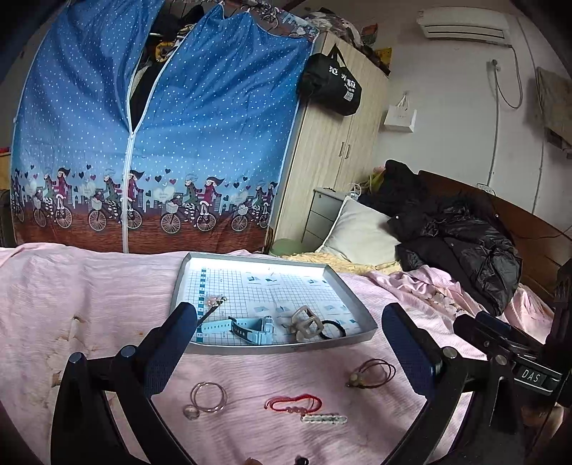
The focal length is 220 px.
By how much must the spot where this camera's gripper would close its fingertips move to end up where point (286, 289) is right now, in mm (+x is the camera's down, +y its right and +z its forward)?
(71, -2, 344)

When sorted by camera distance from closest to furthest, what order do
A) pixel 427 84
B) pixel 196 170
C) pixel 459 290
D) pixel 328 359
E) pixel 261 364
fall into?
pixel 261 364
pixel 328 359
pixel 459 290
pixel 196 170
pixel 427 84

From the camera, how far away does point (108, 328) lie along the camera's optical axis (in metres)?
0.228

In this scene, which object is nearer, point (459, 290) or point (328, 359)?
point (328, 359)

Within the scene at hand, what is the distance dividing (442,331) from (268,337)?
0.397 metres

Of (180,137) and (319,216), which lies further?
(319,216)

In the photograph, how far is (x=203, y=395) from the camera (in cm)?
21.0

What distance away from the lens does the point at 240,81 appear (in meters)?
0.810

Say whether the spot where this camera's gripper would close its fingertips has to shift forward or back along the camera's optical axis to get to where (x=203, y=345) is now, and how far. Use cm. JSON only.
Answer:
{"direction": "forward", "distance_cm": 12.7}

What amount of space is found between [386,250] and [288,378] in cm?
70.2

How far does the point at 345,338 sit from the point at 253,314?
0.166m

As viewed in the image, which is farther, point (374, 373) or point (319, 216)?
point (319, 216)

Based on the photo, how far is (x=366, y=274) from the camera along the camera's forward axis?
0.703m

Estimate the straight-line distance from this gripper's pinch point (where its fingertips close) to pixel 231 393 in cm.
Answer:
19.9

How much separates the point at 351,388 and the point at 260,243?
107.7 centimetres

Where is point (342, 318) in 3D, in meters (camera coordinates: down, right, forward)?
(0.160, 0.113, 0.423)

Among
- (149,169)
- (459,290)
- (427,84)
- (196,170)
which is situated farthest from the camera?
(427,84)

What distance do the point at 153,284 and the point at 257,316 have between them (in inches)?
8.32

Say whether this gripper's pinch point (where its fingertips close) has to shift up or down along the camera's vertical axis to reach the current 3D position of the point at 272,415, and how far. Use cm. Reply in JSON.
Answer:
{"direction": "down", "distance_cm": 17.9}

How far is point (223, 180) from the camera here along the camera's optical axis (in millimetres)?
955

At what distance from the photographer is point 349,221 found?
0.937 meters

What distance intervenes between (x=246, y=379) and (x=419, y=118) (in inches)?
68.12

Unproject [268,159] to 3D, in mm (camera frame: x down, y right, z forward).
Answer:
(-414, -96, 1057)

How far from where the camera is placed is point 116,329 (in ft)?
0.772

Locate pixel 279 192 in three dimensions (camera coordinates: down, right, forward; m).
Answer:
(-0.280, -0.047, 1.246)

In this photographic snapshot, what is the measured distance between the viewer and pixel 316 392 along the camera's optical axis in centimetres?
25.2

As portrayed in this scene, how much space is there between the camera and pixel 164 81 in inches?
25.03
